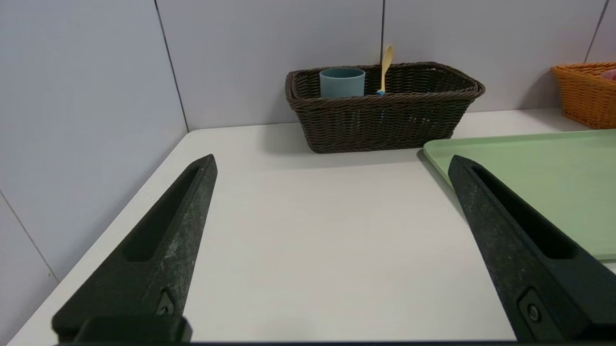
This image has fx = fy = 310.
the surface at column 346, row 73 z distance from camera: 52 centimetres
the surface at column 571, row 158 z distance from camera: 44 centimetres
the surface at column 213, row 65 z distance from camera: 60 centimetres
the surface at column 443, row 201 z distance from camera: 38 centimetres
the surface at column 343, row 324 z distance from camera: 25 centimetres
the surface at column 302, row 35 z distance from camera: 57 centimetres
